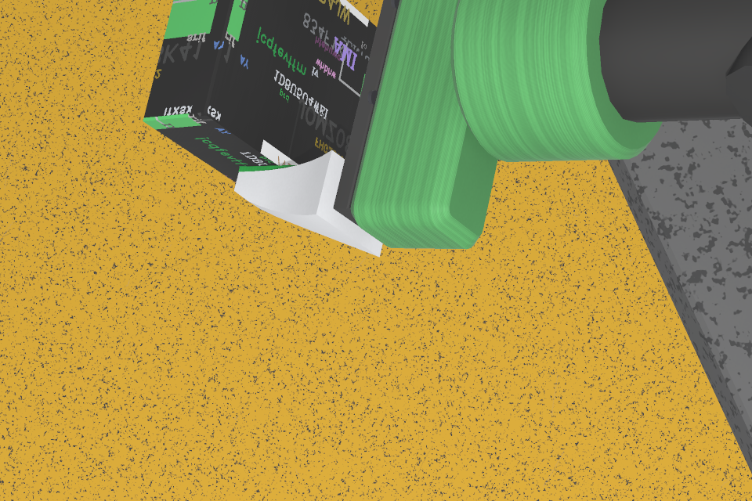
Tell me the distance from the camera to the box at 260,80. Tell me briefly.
About 20.5 inches.

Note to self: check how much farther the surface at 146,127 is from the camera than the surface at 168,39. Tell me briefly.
By about 32.6 inches.

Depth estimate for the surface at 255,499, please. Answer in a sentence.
That's 50.1 inches.

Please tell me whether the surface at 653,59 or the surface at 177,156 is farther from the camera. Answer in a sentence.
It's the surface at 177,156.

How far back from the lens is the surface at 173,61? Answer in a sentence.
I'd estimate 20.3 inches.

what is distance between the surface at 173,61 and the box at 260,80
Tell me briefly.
Around 1.1 inches, point to point.

